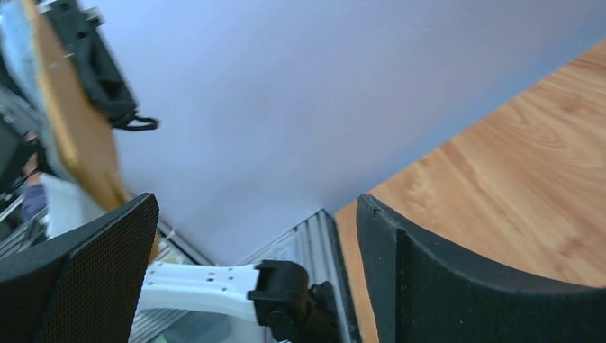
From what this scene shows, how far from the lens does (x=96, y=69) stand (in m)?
0.274

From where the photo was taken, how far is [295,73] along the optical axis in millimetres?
709

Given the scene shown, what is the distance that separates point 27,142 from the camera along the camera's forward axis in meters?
0.570

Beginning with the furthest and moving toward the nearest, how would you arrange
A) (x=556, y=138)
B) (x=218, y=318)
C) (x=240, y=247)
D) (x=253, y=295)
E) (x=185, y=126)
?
(x=240, y=247) > (x=218, y=318) > (x=185, y=126) > (x=556, y=138) > (x=253, y=295)

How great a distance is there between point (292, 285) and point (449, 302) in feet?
1.502

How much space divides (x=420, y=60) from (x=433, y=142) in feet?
0.558

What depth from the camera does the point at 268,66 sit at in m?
0.700

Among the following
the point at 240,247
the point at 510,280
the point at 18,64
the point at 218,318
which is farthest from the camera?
the point at 240,247

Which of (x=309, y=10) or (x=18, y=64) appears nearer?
(x=18, y=64)

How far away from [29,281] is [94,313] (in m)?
0.031

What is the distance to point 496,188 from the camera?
59.3 cm

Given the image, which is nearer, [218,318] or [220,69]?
[220,69]

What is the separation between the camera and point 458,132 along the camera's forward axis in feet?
2.485

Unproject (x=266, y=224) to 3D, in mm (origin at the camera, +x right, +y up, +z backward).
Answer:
(-84, -118, -868)

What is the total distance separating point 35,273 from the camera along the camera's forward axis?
0.236 ft

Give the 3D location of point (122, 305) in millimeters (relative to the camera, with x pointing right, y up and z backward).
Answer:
(-54, -40, -113)

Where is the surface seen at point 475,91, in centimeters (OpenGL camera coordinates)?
(32.4, 15.2, -74.8)

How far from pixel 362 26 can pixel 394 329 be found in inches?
25.50

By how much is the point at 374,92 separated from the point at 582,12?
0.374 meters

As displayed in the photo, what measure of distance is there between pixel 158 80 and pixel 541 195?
0.639m

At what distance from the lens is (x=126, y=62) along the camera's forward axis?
677mm

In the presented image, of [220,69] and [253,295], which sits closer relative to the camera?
[253,295]

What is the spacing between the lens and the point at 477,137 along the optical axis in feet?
2.301
